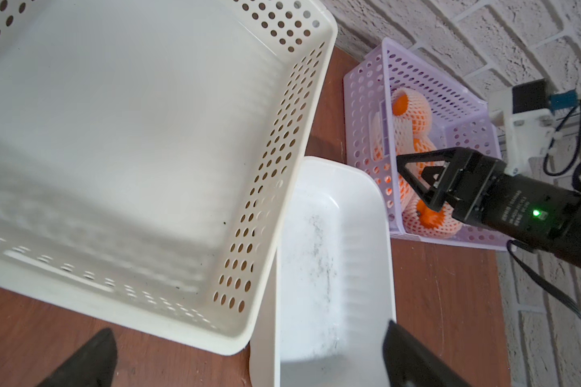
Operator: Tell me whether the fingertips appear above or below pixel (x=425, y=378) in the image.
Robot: above
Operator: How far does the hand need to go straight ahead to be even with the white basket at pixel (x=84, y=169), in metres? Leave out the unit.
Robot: 0.153
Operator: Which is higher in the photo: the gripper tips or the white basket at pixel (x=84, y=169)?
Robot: the white basket at pixel (x=84, y=169)
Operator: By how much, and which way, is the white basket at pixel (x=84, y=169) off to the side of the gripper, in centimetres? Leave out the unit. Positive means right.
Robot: -14.5
